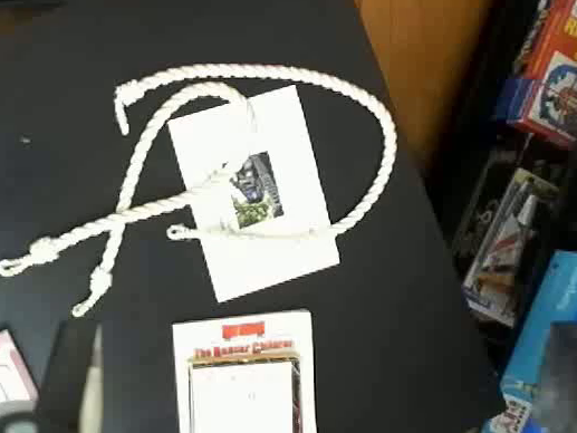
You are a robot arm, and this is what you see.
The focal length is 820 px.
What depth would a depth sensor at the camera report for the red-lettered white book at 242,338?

Roughly 784 mm.

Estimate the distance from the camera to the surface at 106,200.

Roughly 741 mm.

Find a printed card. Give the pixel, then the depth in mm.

280,260, 803 mm

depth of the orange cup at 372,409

Orange cup not found.

